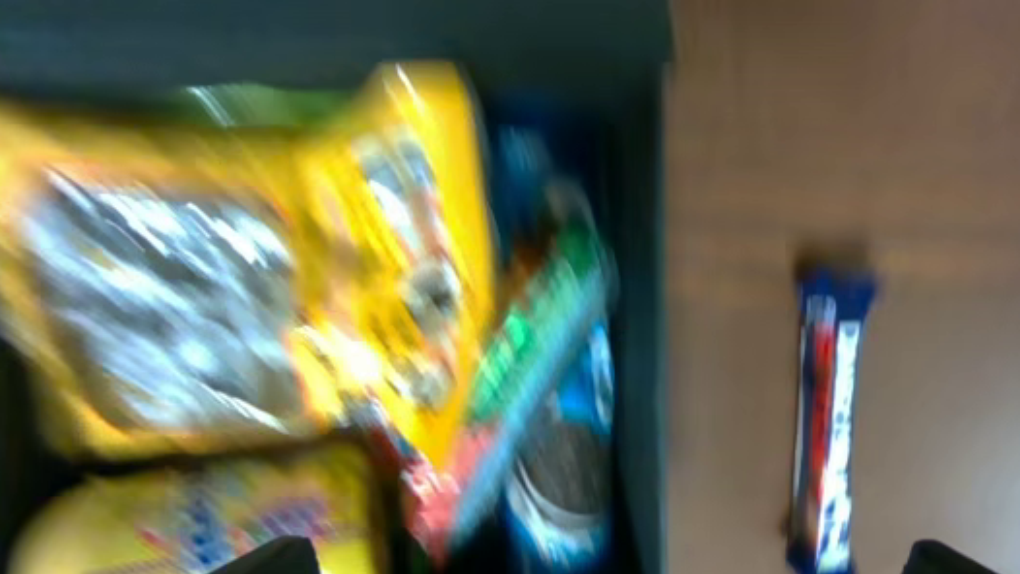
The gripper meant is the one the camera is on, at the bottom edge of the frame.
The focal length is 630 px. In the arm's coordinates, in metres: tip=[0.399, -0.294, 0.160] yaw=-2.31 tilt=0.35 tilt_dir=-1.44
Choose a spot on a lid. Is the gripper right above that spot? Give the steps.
Lid: pixel (53, 41)
Where the gripper would land: (521, 389)
Gap right in the image ≈ -0.106 m
Gap up in the image ≈ 0.091 m
Image right, in the arm's axes = (cos(yaw), sin(yaw)) = (cos(-2.31), sin(-2.31)) = (-0.674, -0.739)
Image up, in the arm's axes = (-sin(yaw), cos(yaw)) = (0.739, -0.674)
Move = gap right × image right + gap up × image up = -0.106 × (-0.674, -0.739) + 0.091 × (0.739, -0.674) = (0.139, 0.017) m
Target = tip + move = (0.399, -0.294) + (0.139, 0.017) = (0.538, -0.277) m
Length of the move = √(0.139² + 0.017²) = 0.140 m
Lined up (within 0.02 m)? 0.140 ≥ 0.02, so no
